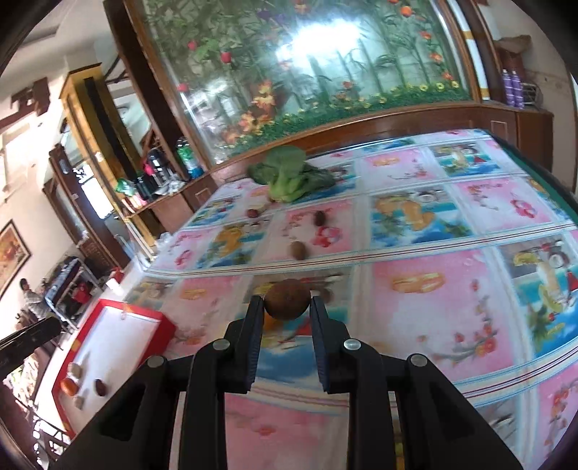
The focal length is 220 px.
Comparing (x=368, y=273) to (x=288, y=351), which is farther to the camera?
(x=368, y=273)

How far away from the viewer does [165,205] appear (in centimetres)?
145.5

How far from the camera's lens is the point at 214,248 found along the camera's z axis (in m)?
0.38

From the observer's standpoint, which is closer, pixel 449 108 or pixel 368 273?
pixel 368 273

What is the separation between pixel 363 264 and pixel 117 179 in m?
2.18

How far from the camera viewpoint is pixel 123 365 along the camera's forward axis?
0.21m

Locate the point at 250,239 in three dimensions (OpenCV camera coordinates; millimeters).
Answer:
(-58, -8, 355)

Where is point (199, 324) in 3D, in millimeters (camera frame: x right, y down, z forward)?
(-105, 97, 243)

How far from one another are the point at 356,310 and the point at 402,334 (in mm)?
48

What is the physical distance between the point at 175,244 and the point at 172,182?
1.14 meters

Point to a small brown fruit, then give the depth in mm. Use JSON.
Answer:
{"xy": [298, 250], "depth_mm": 257}

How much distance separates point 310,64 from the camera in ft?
2.96

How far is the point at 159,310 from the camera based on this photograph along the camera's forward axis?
0.975 ft

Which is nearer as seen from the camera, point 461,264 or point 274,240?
point 461,264

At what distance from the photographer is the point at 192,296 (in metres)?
0.29

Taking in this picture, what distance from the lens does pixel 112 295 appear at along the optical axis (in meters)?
2.31

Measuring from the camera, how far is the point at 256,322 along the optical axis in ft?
0.32

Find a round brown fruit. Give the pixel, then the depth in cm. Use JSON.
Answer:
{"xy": [287, 299], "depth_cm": 11.6}

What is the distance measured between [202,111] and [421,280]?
59.59 inches
